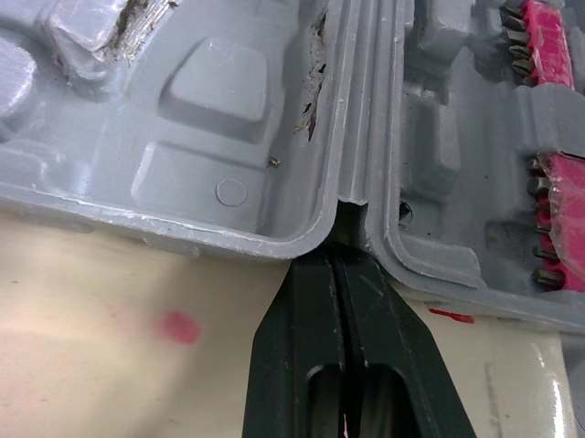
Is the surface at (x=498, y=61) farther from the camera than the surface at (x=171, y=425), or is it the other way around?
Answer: The surface at (x=498, y=61)
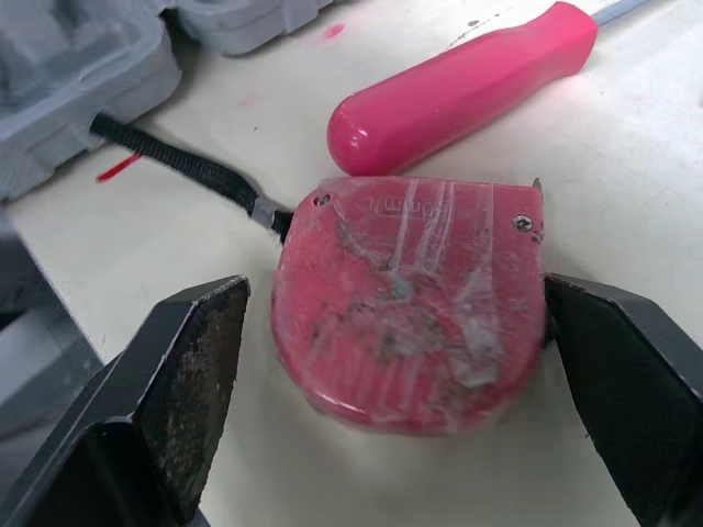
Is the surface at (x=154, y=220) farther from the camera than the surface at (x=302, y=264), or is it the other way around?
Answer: The surface at (x=154, y=220)
